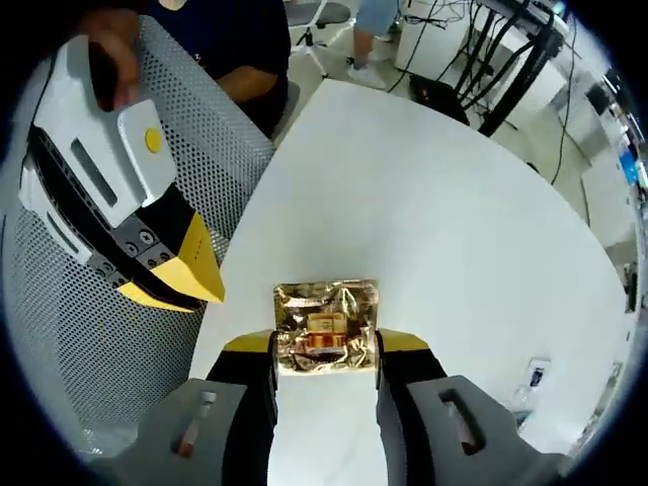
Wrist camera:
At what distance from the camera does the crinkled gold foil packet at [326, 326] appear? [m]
0.128m.
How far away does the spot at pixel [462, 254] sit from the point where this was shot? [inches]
5.6in.
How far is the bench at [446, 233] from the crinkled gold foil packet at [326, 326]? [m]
0.110m.
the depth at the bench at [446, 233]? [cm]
14.5cm.
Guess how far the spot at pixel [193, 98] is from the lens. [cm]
10.5cm.
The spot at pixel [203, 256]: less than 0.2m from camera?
Yep.
